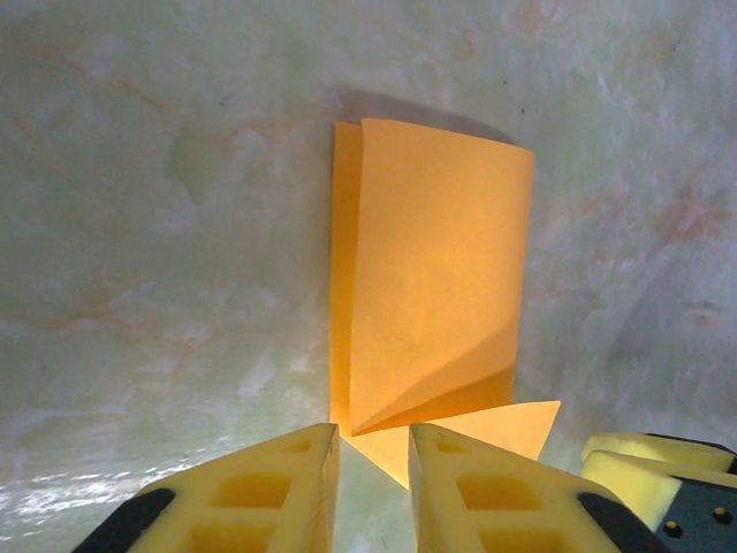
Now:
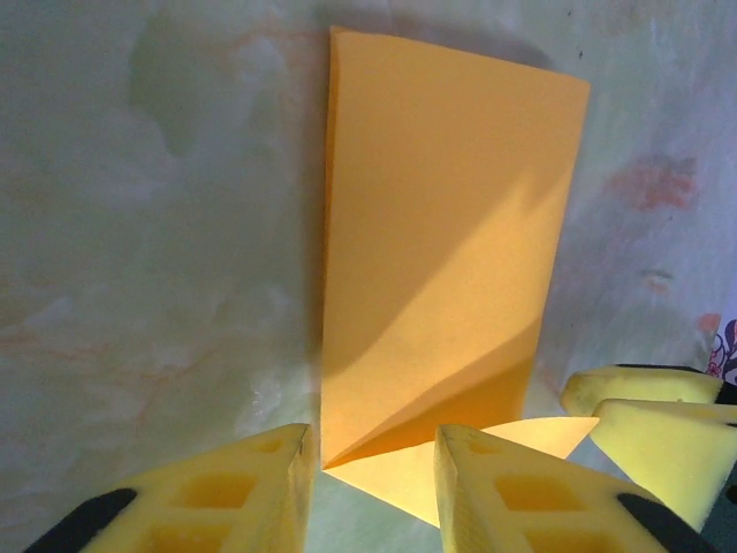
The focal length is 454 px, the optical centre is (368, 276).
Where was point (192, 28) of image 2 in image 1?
[204, 129]
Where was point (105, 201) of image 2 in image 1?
[154, 232]
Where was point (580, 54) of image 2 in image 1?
[526, 109]
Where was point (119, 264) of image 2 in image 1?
[161, 270]
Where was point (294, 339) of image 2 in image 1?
[282, 328]
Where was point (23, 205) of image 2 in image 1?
[109, 235]
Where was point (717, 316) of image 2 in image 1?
out of view
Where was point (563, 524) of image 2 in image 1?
on the gripper
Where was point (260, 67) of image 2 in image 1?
[249, 147]
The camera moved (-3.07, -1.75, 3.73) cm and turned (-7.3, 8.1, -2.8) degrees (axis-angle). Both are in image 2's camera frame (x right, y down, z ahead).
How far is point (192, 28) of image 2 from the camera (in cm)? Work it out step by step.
Match in image 1: (204, 129)
Lens distortion: small
Without the rotation = (204, 129) rotated by (7.3, -8.1, 2.8) degrees = (125, 39)
Parallax in x = 125 - 192 = -67 px
Pixels from centre = 125 - 368 = -243 px
Depth = (focal length * move right - pixels from centre * move ahead) / parallax = (454 * (-3.07) - (-243) * 3.73) / (-67) = (-1393.78 - (-906.39)) / (-67) = -487.39 / (-67) = 7.3 cm
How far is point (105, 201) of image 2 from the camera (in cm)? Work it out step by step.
Match in image 1: (154, 232)
Lens distortion: small
Without the rotation = (154, 232) rotated by (7.3, -8.1, 2.8) degrees = (67, 153)
Parallax in y = 153 - 201 = -48 px
Pixels from centre = 153 - 276 = -123 px
Depth = (focal length * move down - pixels from centre * move ahead) / parallax = (454 * (-1.75) - (-123) * 3.73) / (-48) = (-794.5 - (-458.79)) / (-48) = -335.71 / (-48) = 7.0 cm
